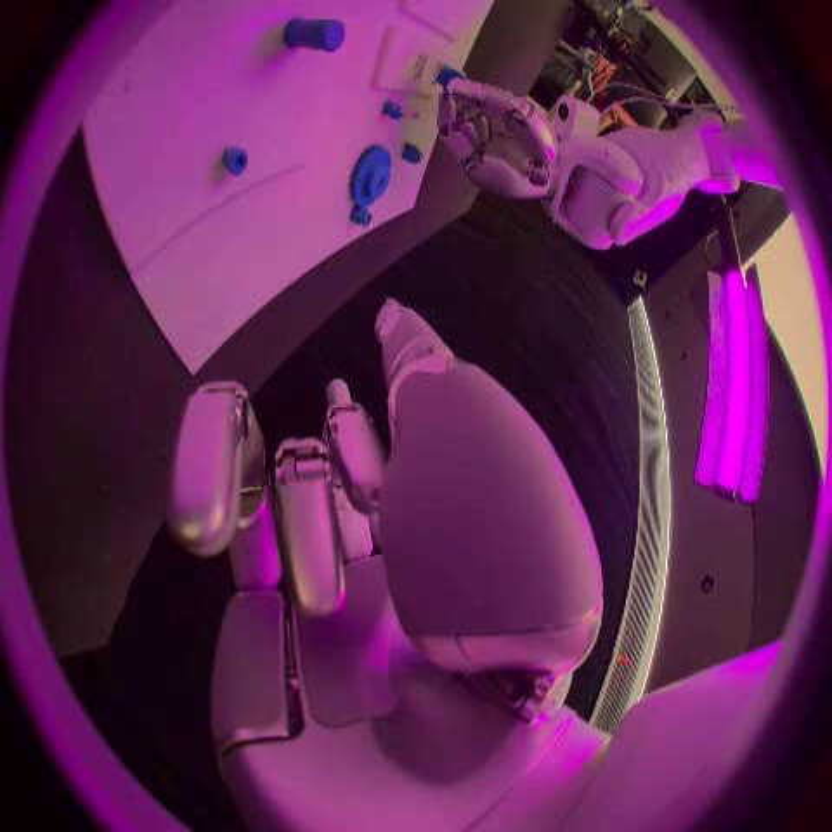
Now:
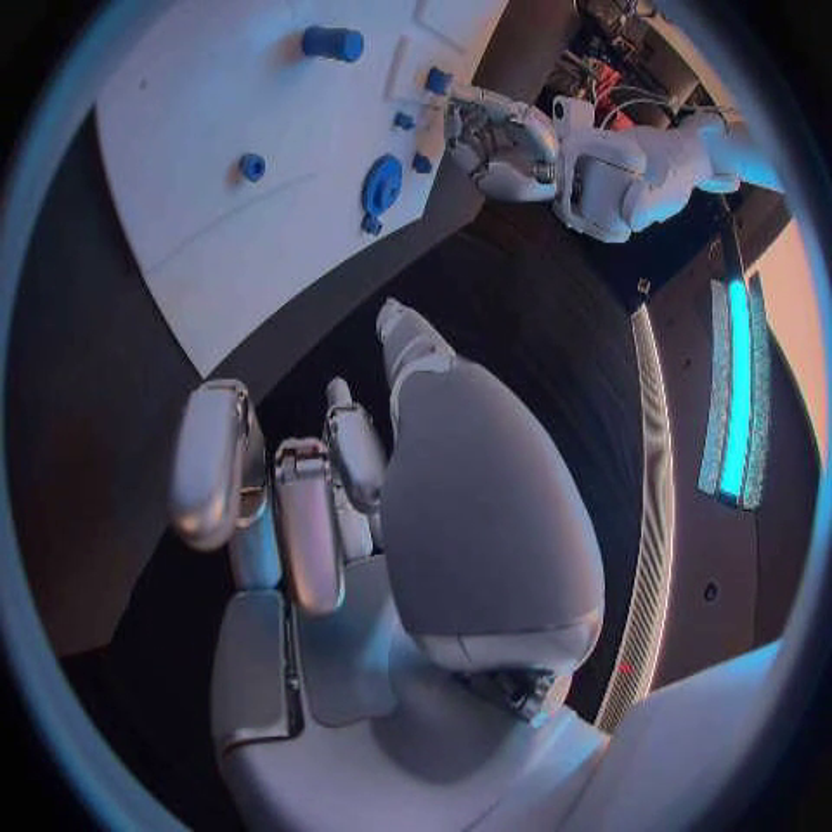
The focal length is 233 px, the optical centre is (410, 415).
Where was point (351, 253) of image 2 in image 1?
[339, 246]
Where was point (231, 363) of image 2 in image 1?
[219, 360]
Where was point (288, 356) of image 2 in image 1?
[278, 351]
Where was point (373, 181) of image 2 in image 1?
[361, 171]
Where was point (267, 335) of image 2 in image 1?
[256, 330]
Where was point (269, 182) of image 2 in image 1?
[253, 175]
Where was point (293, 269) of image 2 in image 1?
[281, 263]
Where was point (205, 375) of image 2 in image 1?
[194, 371]
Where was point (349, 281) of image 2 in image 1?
[339, 274]
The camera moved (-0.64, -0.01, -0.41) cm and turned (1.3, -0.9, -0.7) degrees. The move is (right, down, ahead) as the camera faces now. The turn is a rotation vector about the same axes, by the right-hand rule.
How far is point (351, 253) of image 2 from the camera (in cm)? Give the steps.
Match in image 1: (339, 246)
Lens distortion: too large to triangulate
Depth ≈ 27.8 cm
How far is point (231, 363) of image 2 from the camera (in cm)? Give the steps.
Match in image 1: (219, 360)
Lens distortion: too large to triangulate
Depth ≈ 20.2 cm
